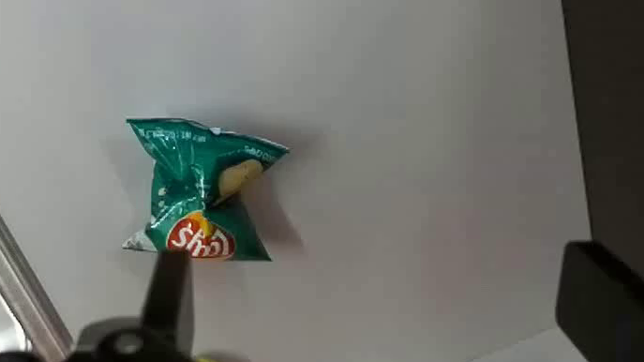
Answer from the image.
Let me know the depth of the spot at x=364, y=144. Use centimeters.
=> Approximately 62.6 centimeters.
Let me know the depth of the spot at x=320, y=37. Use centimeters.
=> Approximately 57.5 centimeters.
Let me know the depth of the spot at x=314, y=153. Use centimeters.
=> Approximately 61.6 centimeters.
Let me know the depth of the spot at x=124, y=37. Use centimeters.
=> Approximately 52.9 centimeters.
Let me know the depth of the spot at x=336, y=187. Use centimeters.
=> Approximately 63.5 centimeters.
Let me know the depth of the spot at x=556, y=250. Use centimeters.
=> Approximately 73.7 centimeters.
